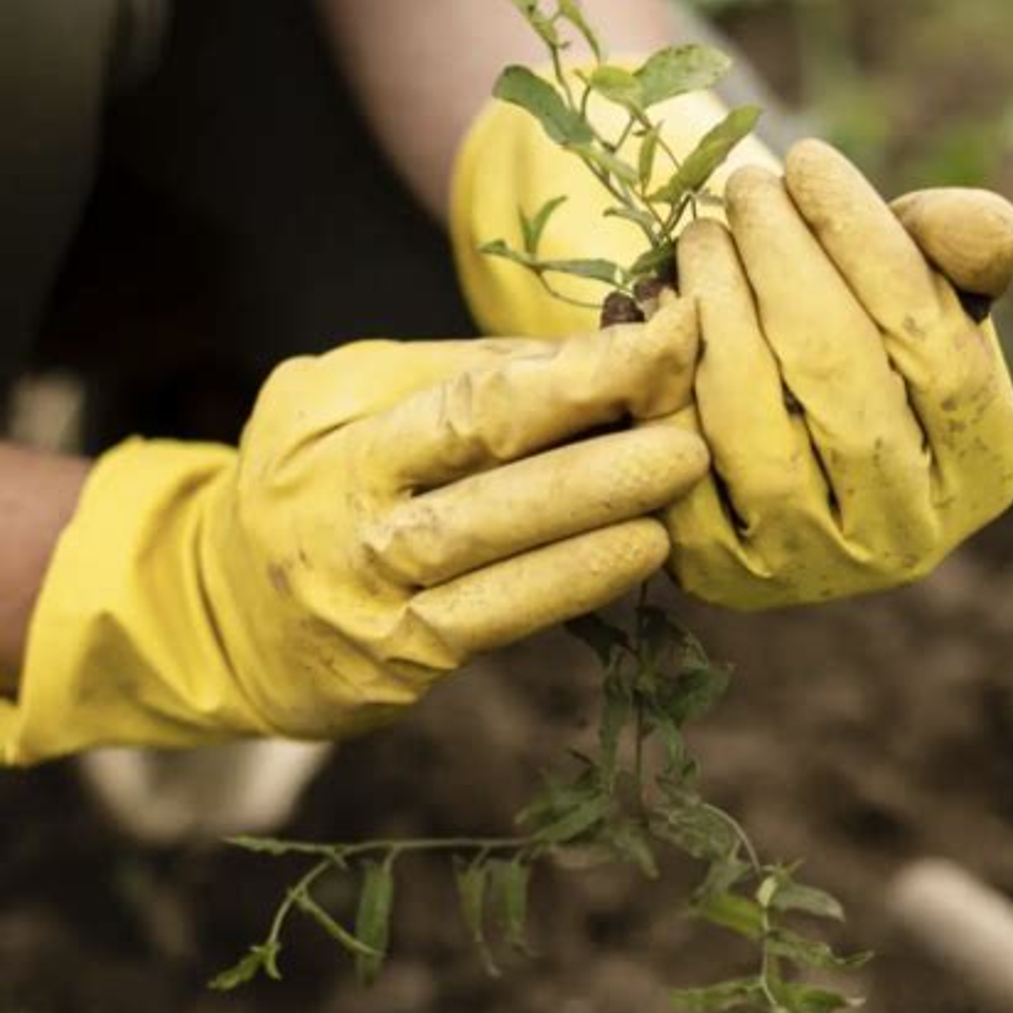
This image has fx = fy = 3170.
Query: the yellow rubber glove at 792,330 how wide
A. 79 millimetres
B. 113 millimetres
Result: B
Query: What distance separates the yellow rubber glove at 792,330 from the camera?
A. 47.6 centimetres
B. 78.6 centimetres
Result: B
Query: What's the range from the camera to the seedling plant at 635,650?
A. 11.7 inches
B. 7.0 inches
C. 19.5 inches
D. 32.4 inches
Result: D
